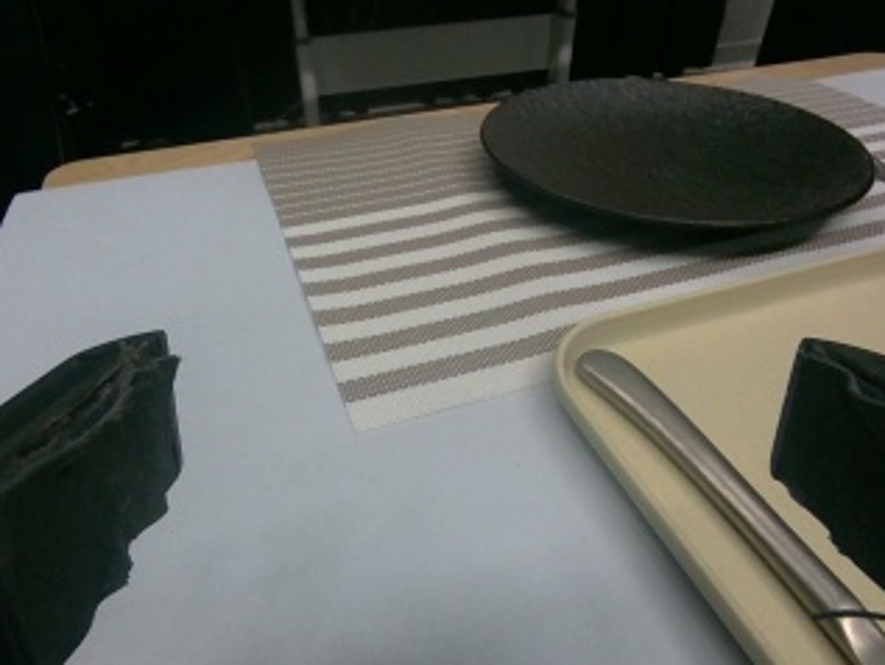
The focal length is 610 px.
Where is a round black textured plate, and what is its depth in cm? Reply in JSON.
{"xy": [677, 149], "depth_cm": 36.6}
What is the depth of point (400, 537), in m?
0.175
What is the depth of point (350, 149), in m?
0.399
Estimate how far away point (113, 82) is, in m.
1.556
